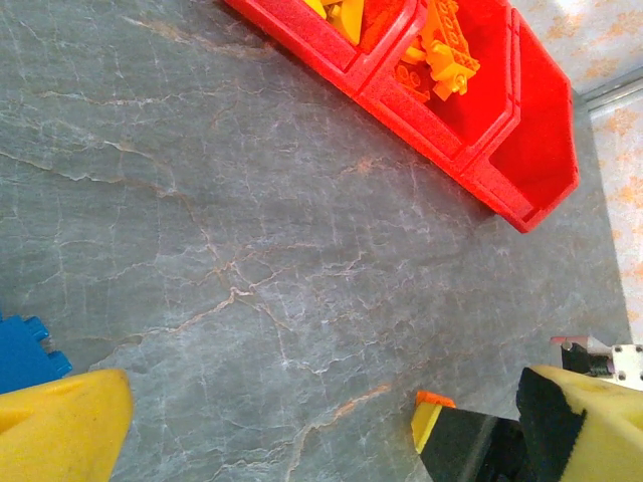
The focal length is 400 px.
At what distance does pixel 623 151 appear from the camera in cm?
71.3

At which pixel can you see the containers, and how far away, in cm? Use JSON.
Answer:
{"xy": [533, 150], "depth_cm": 42.5}

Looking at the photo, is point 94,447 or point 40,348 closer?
point 94,447

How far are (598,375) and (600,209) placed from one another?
1.814 ft

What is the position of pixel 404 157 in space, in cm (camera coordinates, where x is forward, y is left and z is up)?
(35.2, -7.8, 7.6)

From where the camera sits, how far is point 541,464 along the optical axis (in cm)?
8.4

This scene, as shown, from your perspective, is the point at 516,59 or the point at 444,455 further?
the point at 516,59

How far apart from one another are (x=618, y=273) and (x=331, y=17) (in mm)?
637

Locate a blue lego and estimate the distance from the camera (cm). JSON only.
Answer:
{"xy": [26, 350], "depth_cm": 14.0}

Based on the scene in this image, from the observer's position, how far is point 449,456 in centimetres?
23.8

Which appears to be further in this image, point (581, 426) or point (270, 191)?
point (270, 191)

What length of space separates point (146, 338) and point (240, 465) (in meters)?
0.08

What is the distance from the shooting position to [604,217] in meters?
0.65

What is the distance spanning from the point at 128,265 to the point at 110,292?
0.01m

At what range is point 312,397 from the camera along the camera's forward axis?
24.3 cm

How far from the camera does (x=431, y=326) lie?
32.4cm

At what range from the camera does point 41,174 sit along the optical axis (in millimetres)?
182

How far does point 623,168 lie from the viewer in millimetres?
706

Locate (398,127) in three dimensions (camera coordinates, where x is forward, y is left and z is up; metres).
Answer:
(0.306, -0.063, 0.089)
